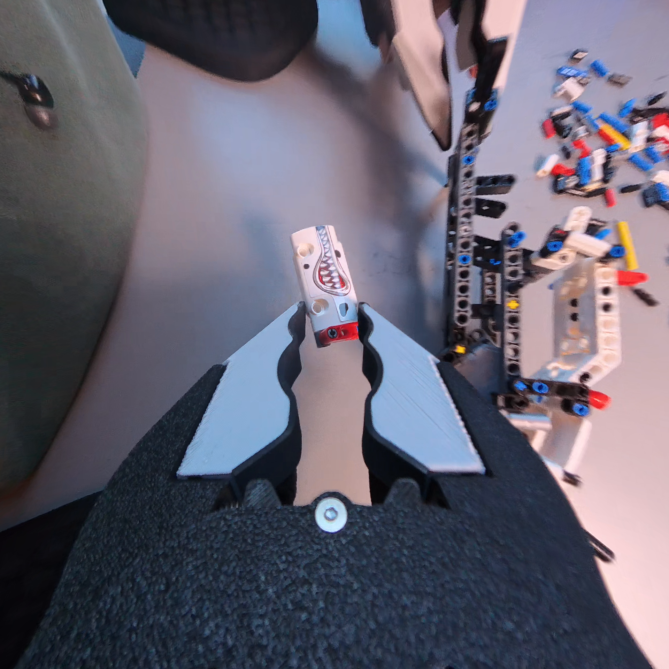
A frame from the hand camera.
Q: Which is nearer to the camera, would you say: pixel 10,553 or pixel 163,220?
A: Pixel 10,553, it seems.
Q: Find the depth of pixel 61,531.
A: Its depth is about 15.1 centimeters.
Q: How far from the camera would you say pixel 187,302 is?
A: About 20.0 centimeters from the camera.
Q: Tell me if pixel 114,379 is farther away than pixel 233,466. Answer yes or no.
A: yes
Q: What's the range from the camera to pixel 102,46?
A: That's 18.9 centimeters.
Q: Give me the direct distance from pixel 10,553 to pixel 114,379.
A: ~9.7 centimeters
